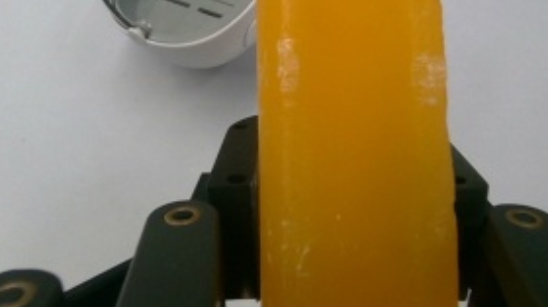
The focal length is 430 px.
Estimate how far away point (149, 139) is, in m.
0.233
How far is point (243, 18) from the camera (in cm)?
19.6
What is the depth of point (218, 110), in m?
0.237
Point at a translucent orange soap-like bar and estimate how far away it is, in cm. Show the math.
Location: (355, 163)
Opposite edges: (258, 164), (448, 160)
Size in pixels = sqrt((448 - 258)^2 + (164 - 160)^2) = 190 px
True size: about 3.4 cm
Distance = focal length * true size / size in pixels = 430 * 3.4 / 190 = 7.7 cm
